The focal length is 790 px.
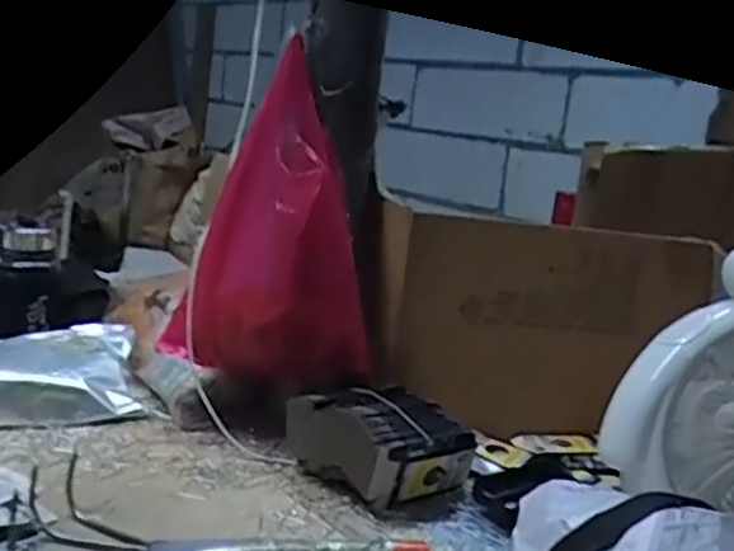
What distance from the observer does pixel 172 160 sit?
281.5 centimetres

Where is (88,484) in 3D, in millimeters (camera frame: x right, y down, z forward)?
(-245, 184, 692)

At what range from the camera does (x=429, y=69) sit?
8.656 feet

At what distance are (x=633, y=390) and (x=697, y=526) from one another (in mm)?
154

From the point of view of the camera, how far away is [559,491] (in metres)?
0.65

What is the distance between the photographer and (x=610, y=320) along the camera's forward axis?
0.94m

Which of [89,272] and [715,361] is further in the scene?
[89,272]

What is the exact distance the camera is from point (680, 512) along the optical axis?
1.809 ft

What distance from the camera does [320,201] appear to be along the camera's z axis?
76.5 cm

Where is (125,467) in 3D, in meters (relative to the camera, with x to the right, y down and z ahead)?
(-0.225, 0.179, 0.732)

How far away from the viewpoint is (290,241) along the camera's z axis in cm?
77.1

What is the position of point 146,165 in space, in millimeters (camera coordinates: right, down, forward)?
(-786, -392, 2804)

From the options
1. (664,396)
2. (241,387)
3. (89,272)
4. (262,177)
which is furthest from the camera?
(89,272)

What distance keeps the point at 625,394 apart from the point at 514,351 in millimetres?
215

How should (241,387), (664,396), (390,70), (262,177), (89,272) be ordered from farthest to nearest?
(390,70) → (89,272) → (241,387) → (262,177) → (664,396)

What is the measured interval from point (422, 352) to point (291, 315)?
20.5cm

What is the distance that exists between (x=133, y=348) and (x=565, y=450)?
50.9 cm

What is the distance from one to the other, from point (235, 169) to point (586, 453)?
470 mm

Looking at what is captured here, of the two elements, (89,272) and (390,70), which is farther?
(390,70)

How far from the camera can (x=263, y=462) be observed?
770mm

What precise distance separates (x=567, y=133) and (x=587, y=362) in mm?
1686

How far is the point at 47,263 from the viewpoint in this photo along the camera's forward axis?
3.075ft
